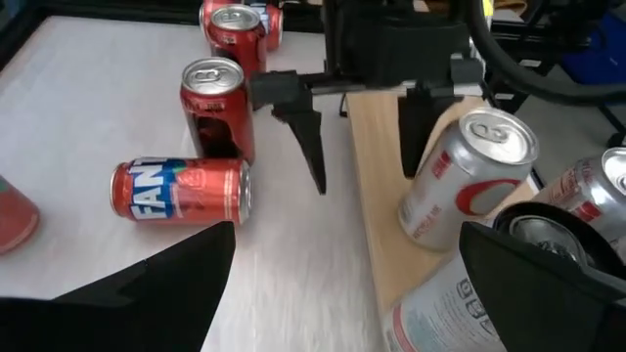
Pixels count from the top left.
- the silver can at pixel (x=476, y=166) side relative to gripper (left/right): right
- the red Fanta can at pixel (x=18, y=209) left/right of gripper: left
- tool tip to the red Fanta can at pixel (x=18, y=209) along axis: 154 mm
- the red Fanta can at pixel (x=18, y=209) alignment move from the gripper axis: left by 274 mm and down by 65 mm
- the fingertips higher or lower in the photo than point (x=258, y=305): higher
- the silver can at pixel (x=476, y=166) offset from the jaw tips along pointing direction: 106 mm
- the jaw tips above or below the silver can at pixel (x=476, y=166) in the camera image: below
